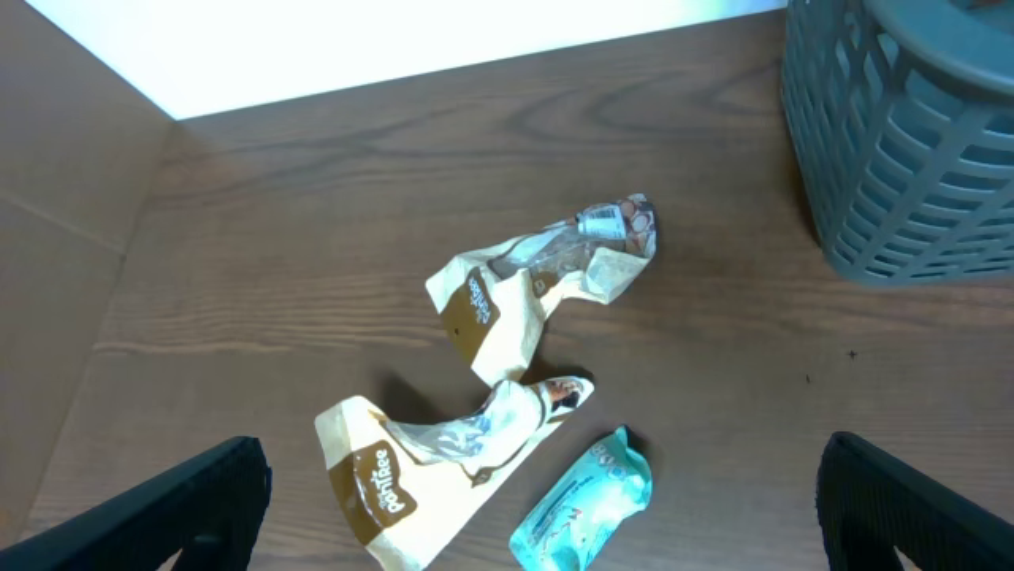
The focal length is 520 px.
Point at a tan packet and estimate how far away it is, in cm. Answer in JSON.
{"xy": [501, 286], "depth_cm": 42.9}
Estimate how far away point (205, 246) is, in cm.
62.7
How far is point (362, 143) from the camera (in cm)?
62.0
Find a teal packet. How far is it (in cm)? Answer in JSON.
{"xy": [599, 492], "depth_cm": 35.6}
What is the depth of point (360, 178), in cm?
59.8
